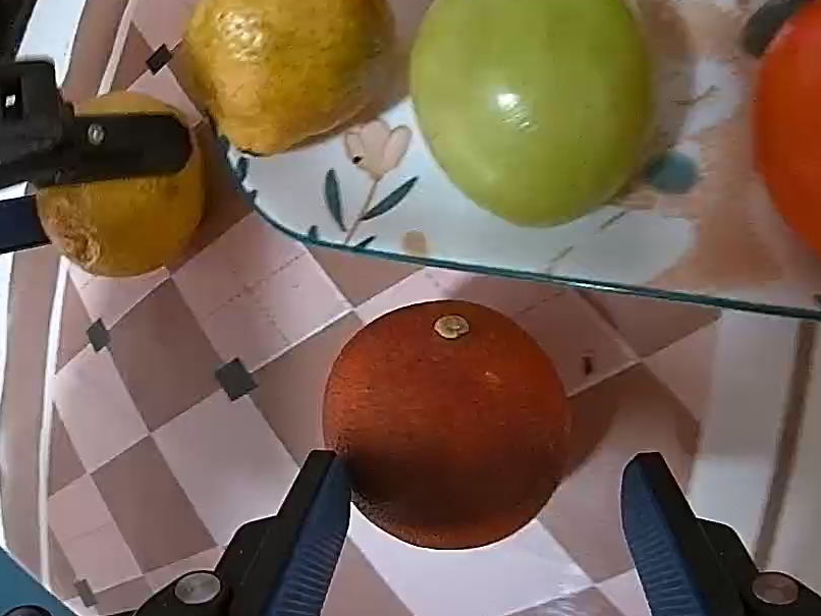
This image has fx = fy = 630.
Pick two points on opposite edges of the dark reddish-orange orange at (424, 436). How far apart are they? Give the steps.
True size ≈ 4.1 cm
Edges: (351, 474), (554, 369)
Apparent size = √((554 − 351)² + (474 − 369)²) = 229 px
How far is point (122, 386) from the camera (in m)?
0.216
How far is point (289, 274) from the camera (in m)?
0.190
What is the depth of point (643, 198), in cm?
14.4
